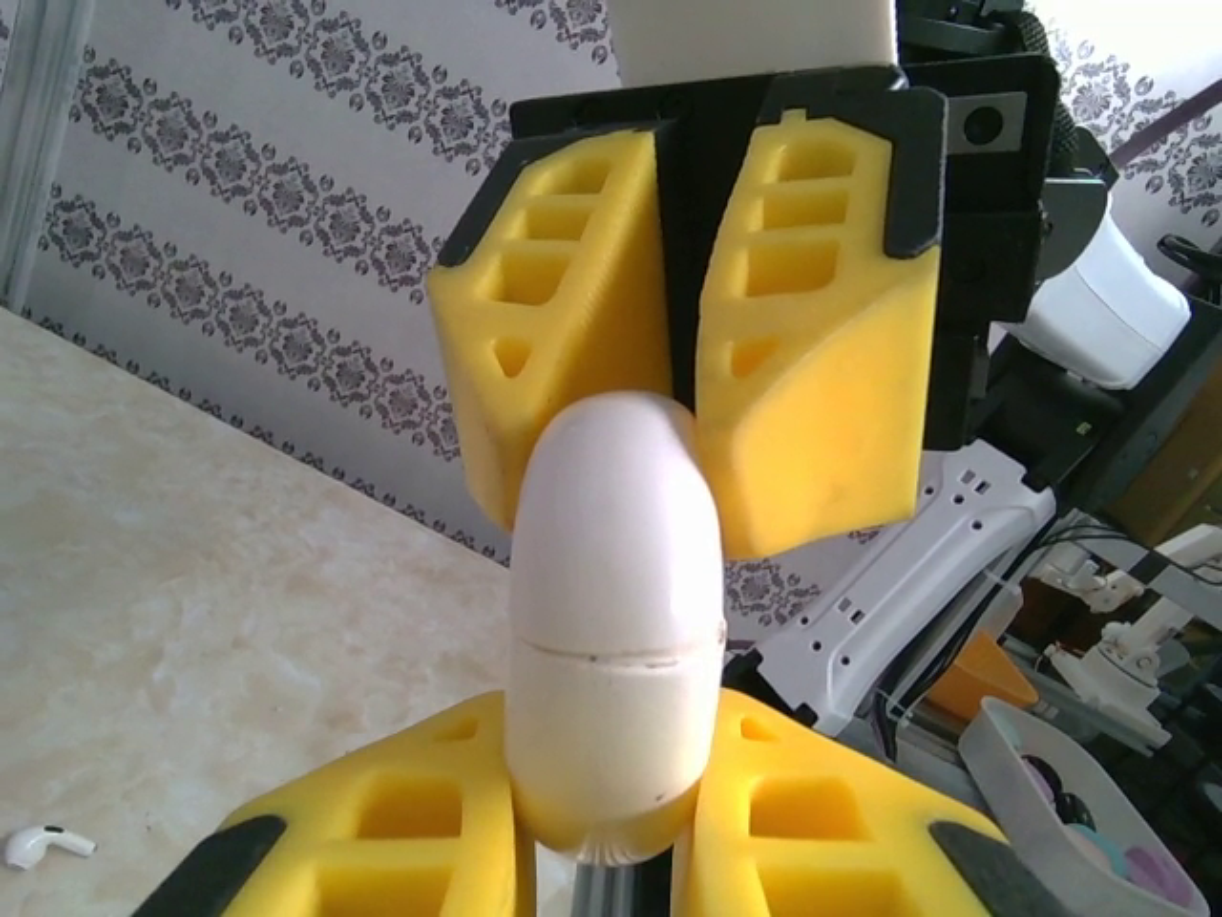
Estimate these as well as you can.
Operator: the white egg-shaped charging case how wide
A rough figure will do. Tell me briefly.
Robot: Somewhere near 2 centimeters.
Operator: Tell me the actual length of the white egg-shaped charging case. A rough figure will do. Tell me briefly.
Robot: close to 4 centimeters
